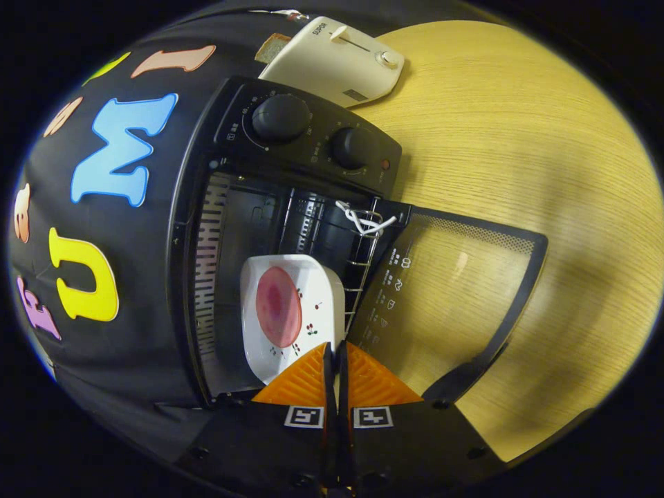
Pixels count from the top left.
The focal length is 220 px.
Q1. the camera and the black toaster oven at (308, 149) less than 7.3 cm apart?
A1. No.

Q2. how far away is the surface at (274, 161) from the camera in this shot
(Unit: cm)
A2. The surface at (274, 161) sits about 13.4 cm away.

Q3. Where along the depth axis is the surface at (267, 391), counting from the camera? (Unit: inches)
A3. The surface at (267, 391) sits about 3.1 in away.

